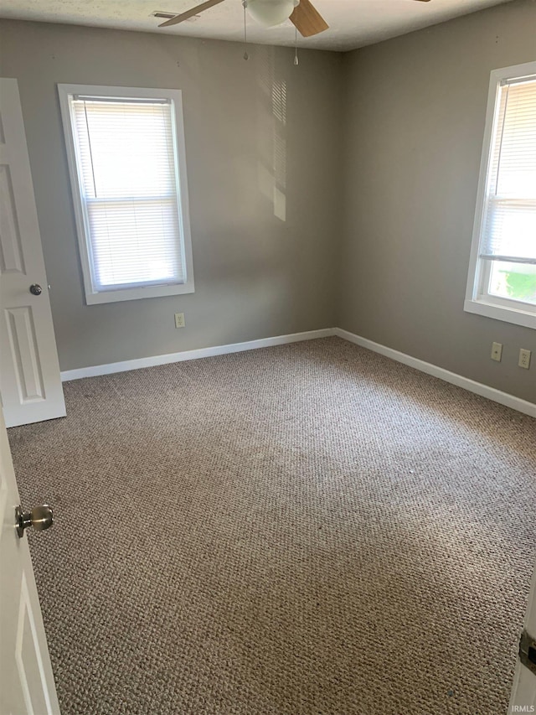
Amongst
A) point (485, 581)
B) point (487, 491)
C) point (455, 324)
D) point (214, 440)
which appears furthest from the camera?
point (455, 324)

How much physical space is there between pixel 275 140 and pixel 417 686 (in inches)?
159

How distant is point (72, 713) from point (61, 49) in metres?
3.81

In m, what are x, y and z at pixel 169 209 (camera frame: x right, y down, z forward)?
(-0.79, -1.19, 4.20)

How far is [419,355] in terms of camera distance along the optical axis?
4266mm

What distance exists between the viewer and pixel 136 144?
12.9 feet

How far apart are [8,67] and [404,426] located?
11.4 ft

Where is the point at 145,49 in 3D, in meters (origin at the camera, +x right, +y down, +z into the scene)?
(-0.89, -2.23, 3.79)

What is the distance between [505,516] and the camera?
8.00 ft

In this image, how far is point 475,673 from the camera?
1679 millimetres

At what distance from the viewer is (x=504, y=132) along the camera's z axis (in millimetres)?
3293

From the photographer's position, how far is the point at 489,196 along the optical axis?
3465 millimetres

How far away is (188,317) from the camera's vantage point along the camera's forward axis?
448 centimetres

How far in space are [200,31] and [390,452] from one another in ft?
10.4

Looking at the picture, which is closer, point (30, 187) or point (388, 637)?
point (388, 637)

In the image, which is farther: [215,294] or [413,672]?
[215,294]

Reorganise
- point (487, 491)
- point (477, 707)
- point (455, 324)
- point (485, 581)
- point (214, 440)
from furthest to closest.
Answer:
1. point (455, 324)
2. point (214, 440)
3. point (487, 491)
4. point (485, 581)
5. point (477, 707)

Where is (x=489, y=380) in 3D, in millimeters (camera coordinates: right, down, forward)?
(1563, 165, 3686)

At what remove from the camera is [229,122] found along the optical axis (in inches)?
166

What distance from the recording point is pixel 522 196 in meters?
3.28

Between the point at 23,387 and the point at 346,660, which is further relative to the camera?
the point at 23,387

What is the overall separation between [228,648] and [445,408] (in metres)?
2.32

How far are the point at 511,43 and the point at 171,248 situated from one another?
8.92 ft
